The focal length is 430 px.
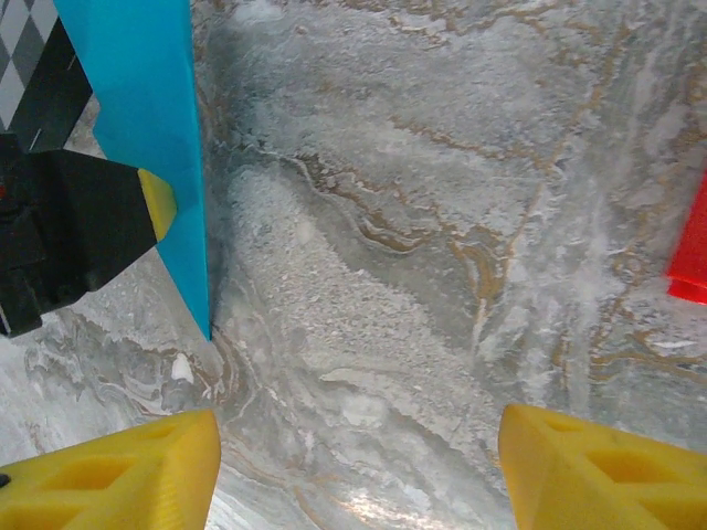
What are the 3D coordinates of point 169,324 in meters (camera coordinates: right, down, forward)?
(-0.121, 0.038, 0.280)

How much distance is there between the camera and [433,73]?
189 millimetres

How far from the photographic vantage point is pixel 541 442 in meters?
0.074

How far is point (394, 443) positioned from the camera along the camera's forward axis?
192mm

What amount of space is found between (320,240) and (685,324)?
0.151m

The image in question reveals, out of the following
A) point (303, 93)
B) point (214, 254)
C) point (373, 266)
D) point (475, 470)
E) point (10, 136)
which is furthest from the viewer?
point (214, 254)

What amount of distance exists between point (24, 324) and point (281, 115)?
0.154 metres

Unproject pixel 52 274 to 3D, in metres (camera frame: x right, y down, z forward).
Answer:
(-0.126, 0.004, 0.177)

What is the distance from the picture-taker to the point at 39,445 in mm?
370

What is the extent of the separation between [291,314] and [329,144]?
0.089m

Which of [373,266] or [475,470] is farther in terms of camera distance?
[373,266]

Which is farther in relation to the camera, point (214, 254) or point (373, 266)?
point (214, 254)

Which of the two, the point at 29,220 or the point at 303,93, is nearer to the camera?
the point at 29,220

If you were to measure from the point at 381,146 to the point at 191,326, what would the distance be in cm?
16.2

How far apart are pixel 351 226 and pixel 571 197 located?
0.314ft

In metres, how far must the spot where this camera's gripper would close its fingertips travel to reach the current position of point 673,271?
0.094

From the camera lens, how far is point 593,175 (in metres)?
0.154

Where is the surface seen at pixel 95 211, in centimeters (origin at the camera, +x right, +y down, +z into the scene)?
(-10.9, -2.3, 18.0)

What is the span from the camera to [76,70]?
32.3cm

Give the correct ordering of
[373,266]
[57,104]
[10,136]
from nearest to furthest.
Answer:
[10,136]
[373,266]
[57,104]

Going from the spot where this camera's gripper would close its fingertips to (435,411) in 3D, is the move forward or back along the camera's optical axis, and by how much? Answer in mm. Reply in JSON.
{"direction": "forward", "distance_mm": 89}

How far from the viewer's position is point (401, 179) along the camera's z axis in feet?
0.640

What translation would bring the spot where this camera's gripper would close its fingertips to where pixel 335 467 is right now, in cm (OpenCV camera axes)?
(-1.1, 6.3, 11.5)

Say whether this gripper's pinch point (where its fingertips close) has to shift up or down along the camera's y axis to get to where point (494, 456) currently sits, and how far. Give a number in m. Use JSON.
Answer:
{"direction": "down", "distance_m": 0.040}

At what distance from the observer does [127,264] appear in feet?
0.631

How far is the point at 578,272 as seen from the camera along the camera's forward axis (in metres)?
0.156

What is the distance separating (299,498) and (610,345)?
0.164 meters
